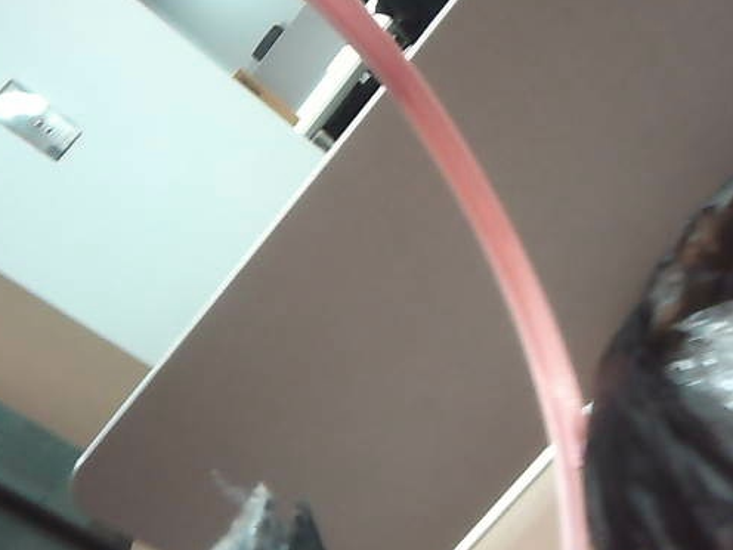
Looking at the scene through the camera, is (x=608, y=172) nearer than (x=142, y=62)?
Yes

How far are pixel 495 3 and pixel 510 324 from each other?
10.11 inches

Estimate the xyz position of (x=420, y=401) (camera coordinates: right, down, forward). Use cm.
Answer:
(4.7, 10.9, 58.5)

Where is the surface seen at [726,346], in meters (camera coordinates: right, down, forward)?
(0.100, 0.020, 0.190)

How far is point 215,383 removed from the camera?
0.549 meters

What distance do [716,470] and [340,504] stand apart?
46.9 centimetres

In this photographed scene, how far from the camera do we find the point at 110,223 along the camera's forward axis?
6.014 feet

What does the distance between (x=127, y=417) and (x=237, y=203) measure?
1.560m

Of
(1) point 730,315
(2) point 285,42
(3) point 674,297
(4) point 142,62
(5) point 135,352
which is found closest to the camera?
(1) point 730,315

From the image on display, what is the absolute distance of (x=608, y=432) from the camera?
0.720 feet

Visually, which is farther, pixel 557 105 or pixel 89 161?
pixel 89 161

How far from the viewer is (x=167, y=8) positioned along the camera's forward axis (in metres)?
4.342

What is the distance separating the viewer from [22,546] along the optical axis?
140.89 inches

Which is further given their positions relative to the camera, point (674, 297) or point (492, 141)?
point (492, 141)

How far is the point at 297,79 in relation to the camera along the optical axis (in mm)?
4218

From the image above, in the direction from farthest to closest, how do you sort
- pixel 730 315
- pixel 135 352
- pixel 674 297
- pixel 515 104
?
1. pixel 135 352
2. pixel 515 104
3. pixel 674 297
4. pixel 730 315

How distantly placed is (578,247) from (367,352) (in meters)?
0.197

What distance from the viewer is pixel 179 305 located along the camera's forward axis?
6.139 feet

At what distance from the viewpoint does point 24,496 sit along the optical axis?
151.07 inches

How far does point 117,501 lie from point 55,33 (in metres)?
1.751

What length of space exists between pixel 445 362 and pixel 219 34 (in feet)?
14.251

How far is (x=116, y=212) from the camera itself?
6.070 feet

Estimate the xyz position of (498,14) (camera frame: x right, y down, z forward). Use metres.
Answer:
(0.098, -0.193, 0.496)
